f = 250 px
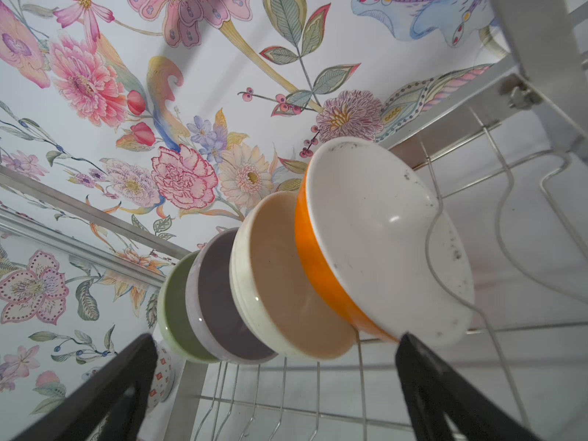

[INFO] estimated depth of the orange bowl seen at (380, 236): 16.8 centimeters
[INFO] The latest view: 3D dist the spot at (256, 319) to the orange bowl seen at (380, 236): 9.3 centimeters
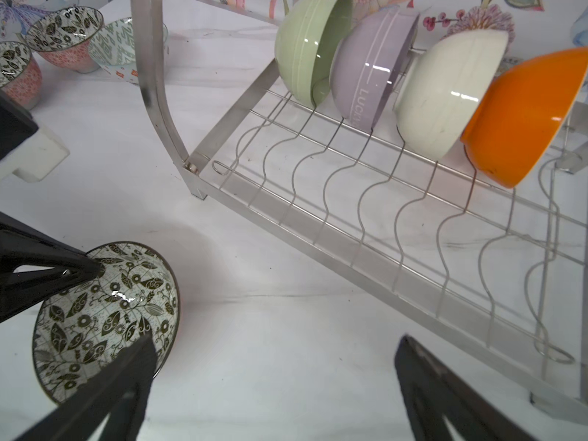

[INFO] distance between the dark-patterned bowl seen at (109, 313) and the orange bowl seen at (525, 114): 40.6 centimeters
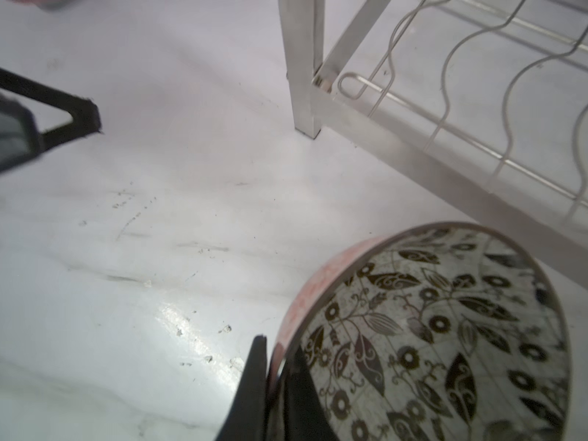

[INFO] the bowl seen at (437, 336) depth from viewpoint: 13.5 centimeters
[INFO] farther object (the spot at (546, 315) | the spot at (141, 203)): The spot at (141, 203)
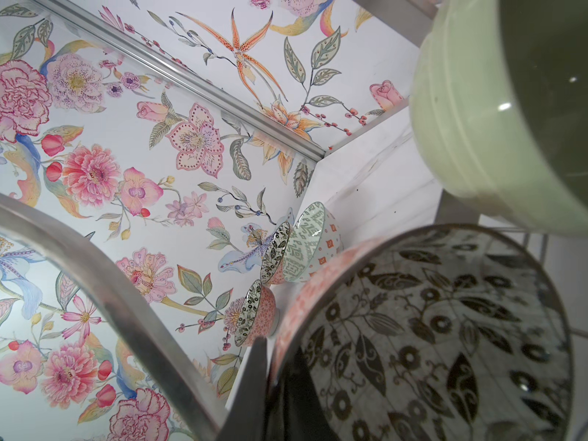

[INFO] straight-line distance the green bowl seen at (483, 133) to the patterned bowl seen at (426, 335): 9.6 centimeters
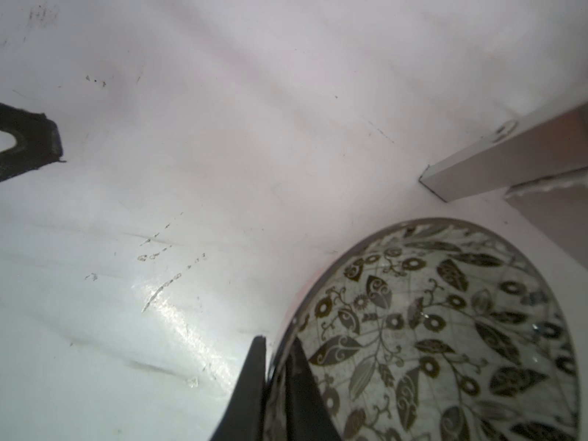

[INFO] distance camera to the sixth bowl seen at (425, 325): 13.0 centimeters
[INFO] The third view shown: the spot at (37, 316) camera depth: 20.0 centimeters
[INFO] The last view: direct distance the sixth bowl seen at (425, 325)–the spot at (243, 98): 15.9 centimeters
